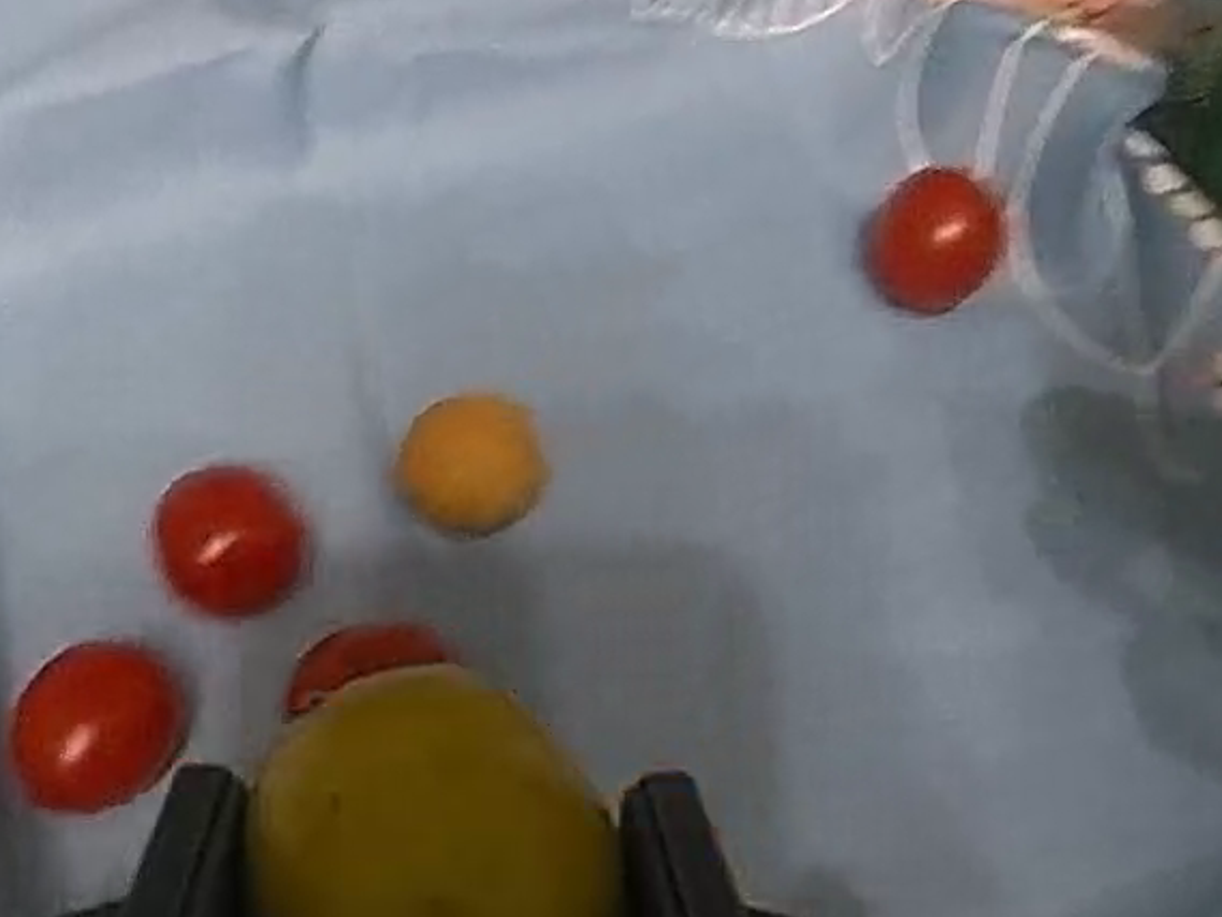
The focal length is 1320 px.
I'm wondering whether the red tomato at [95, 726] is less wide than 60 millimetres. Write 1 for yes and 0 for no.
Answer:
1
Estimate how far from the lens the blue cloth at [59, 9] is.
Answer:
298 millimetres.
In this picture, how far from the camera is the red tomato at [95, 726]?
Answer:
199 millimetres.
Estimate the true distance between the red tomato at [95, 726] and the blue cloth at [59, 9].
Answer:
187 millimetres.
